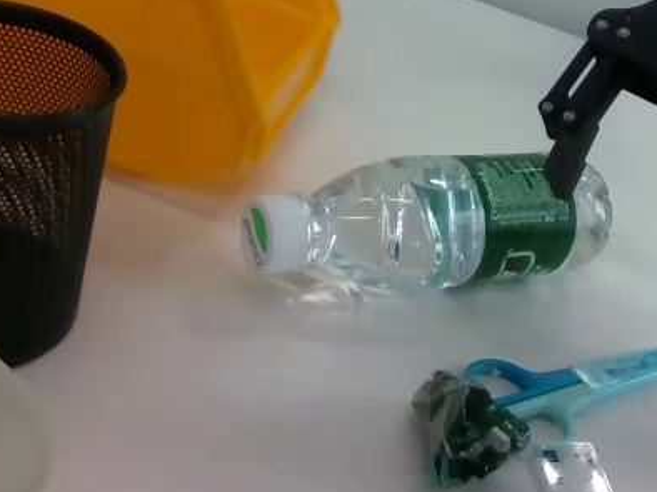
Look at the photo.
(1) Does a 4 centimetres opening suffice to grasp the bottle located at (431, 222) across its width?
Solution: Nope.
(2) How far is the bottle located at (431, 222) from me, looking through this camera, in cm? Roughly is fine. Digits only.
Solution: 43
